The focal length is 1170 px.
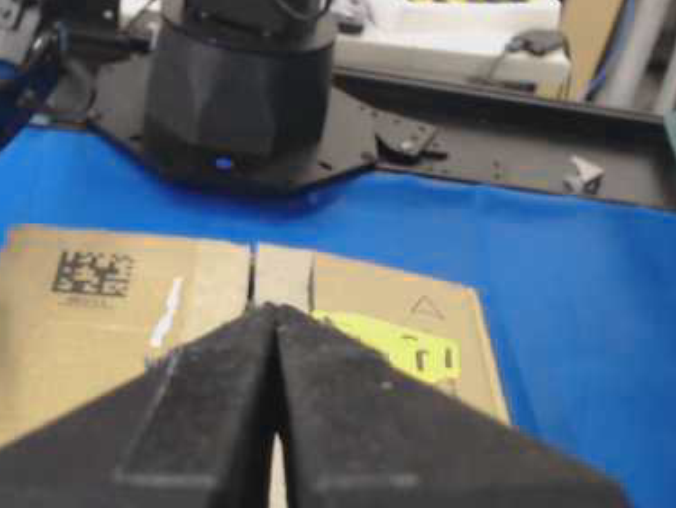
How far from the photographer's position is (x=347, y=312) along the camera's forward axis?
483 millimetres

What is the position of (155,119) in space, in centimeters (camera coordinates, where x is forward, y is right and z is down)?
(77.4, -12.0, -8.9)

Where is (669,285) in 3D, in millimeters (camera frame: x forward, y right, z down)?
(783, 218, 21)

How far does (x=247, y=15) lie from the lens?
0.714 metres

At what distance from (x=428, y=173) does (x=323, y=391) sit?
0.749 metres

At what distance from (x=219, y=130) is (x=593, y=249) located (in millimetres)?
266

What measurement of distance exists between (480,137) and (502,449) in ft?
2.780

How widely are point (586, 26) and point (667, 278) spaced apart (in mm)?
2064

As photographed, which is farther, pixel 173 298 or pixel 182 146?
pixel 182 146

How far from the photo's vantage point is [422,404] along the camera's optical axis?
11.3cm

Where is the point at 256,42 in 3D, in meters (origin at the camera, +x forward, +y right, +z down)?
(0.729, -0.050, -0.131)

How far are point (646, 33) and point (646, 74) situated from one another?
0.180 meters

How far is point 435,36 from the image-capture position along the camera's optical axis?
3.900 ft

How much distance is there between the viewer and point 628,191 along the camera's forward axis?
90.3 centimetres

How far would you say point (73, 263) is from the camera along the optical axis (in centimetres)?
47.5

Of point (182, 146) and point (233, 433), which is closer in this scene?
point (233, 433)

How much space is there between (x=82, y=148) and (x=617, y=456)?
395 millimetres

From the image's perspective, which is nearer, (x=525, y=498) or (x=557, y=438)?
(x=525, y=498)

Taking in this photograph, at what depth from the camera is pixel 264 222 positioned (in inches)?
29.26

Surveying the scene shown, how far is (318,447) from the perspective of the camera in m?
0.095

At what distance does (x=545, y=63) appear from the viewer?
1.218 meters

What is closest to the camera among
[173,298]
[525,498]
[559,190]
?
[525,498]

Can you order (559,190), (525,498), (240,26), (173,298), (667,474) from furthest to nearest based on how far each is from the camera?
(559,190) > (240,26) > (667,474) > (173,298) > (525,498)
